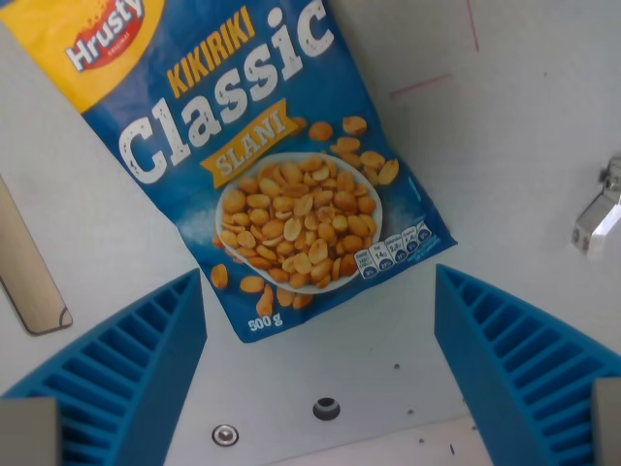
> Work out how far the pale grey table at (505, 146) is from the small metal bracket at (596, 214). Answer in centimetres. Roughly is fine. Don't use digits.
Seven centimetres
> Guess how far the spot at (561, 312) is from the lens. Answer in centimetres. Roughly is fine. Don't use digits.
Thirty-seven centimetres
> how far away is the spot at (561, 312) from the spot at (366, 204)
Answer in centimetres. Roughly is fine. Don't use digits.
Fifteen centimetres
